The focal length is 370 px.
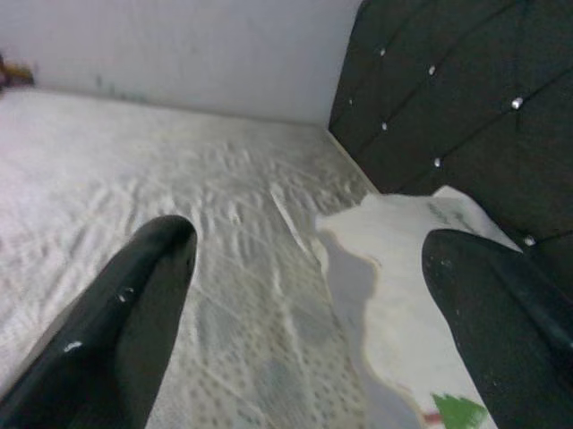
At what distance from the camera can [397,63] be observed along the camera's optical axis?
101.1 centimetres

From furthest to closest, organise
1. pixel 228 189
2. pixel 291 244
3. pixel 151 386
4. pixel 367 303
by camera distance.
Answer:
pixel 228 189, pixel 291 244, pixel 367 303, pixel 151 386

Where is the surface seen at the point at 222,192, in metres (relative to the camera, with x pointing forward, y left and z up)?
(0.898, 0.164, 0.054)

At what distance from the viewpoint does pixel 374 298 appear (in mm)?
514

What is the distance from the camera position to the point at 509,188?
65.7cm

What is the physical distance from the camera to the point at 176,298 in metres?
0.09

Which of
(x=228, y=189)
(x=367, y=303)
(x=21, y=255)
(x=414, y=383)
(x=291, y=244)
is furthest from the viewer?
(x=228, y=189)

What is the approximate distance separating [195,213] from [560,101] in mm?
700

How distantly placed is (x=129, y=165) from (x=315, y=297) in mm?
584

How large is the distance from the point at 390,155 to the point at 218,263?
1.983ft

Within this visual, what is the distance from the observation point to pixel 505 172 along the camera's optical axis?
0.67 metres

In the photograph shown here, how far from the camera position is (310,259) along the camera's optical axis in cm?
74.8

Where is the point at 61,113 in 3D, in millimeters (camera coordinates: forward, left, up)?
(1096, 689, 309)

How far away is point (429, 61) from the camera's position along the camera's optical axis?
886 millimetres

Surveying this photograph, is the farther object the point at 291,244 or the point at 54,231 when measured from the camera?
the point at 291,244

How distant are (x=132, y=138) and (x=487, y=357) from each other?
1.12 m

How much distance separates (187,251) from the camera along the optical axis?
0.318ft

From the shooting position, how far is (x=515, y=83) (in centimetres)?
65.8

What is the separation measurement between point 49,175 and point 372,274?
2.379 ft

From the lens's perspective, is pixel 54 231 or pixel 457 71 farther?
pixel 457 71

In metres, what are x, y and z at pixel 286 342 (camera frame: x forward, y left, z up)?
(0.558, 0.004, -0.197)

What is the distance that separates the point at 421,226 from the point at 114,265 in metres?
0.59

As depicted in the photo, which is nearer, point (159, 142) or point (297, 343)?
point (297, 343)
